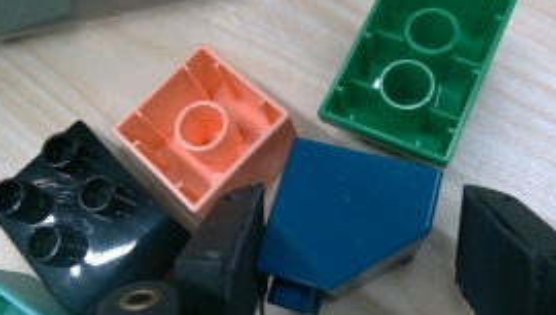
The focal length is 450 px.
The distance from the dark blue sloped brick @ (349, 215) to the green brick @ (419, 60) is 5.0 centimeters.
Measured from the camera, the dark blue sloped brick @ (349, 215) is 8.4 centimeters away.
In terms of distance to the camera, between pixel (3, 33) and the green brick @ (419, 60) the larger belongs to pixel (3, 33).
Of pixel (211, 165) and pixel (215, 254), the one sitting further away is pixel (211, 165).
